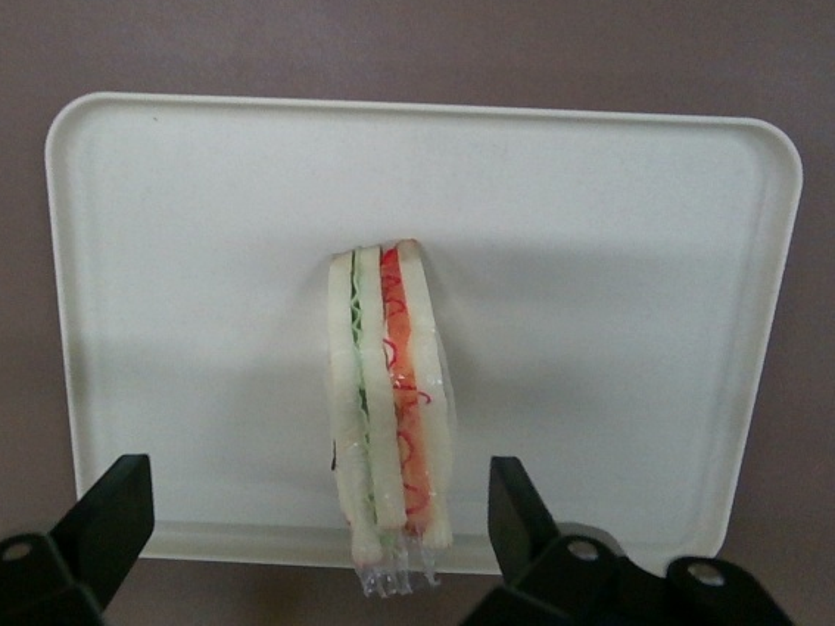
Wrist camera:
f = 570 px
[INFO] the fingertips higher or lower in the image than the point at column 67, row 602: higher
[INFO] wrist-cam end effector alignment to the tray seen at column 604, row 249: 0.138 metres right, 0.045 metres up
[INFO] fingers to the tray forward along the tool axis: 0.145 metres
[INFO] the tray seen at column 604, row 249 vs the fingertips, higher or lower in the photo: higher
